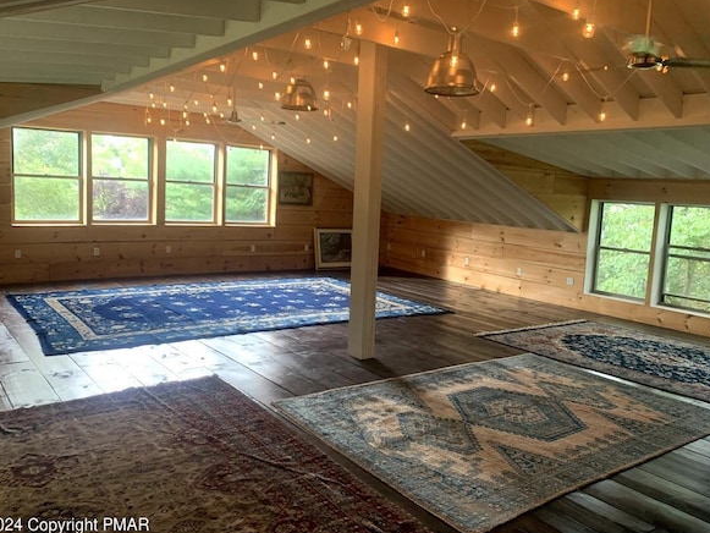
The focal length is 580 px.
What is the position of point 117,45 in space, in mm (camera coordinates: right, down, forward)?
(-1544, -1437, 3747)

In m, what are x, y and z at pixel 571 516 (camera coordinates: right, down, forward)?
(0.96, 1.11, 2.57)

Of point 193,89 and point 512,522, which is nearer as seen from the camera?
point 512,522

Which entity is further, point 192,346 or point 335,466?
point 192,346

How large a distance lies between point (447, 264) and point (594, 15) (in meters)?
6.12

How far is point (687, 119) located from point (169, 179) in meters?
6.80

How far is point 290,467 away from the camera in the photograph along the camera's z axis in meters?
2.84

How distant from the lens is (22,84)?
5.13 m

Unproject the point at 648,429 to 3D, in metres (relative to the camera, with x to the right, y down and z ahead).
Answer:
(1.82, 1.01, 3.56)

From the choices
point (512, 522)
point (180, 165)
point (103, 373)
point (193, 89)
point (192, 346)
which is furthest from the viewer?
point (180, 165)

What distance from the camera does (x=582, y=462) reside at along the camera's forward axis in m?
3.08

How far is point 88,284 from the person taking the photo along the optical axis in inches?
301

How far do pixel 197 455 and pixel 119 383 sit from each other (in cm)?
128

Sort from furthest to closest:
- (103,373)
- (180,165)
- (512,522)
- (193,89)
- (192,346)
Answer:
(180,165), (193,89), (192,346), (103,373), (512,522)

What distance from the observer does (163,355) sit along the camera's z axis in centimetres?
462

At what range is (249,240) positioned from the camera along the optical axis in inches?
370

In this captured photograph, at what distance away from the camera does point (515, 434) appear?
3.39 metres

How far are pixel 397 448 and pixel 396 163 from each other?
17.0 ft

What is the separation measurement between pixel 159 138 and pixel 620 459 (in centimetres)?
740

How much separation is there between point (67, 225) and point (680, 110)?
733 cm

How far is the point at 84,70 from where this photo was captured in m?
4.57

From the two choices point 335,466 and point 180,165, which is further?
point 180,165

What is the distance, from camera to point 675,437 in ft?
11.4
